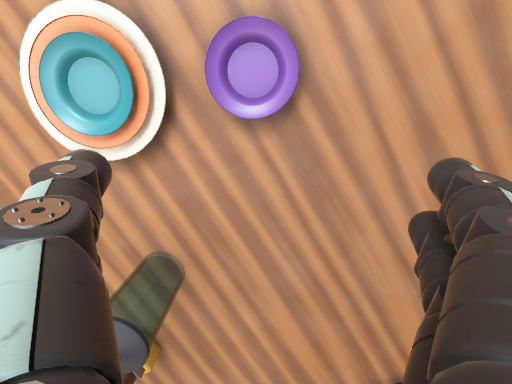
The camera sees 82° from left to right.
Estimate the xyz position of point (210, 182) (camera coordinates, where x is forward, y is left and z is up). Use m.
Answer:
(0.376, 0.058, 0.012)

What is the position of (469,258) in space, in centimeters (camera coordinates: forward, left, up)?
(7.5, -5.4, -1.7)

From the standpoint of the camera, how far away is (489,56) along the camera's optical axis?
11.62 inches

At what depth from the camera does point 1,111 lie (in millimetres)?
372

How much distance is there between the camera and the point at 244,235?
39.9cm

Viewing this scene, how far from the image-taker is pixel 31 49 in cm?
31.7

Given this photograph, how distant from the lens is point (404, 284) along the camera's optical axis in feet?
1.310

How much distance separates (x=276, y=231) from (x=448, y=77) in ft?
0.849

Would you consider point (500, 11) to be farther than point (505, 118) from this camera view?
No

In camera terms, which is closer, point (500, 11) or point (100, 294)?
point (100, 294)

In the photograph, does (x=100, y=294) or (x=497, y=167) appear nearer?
(x=100, y=294)

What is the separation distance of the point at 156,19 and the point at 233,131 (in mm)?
143

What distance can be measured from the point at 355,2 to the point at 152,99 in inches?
9.22

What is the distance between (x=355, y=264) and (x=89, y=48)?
407 mm

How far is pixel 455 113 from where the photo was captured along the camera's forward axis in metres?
0.317

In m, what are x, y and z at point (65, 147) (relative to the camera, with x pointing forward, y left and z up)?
(0.359, 0.233, 0.054)

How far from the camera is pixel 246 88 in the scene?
32.6cm

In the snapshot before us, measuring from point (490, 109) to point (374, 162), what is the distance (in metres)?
0.127

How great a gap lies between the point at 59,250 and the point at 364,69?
32.2 cm

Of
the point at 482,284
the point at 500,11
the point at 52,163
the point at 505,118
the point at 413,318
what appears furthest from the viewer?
the point at 413,318

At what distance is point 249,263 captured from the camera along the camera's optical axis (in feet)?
1.358

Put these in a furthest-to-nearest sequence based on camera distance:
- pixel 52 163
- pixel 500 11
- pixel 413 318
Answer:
pixel 413 318 > pixel 500 11 > pixel 52 163

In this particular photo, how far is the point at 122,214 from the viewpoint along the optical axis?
1.337 feet
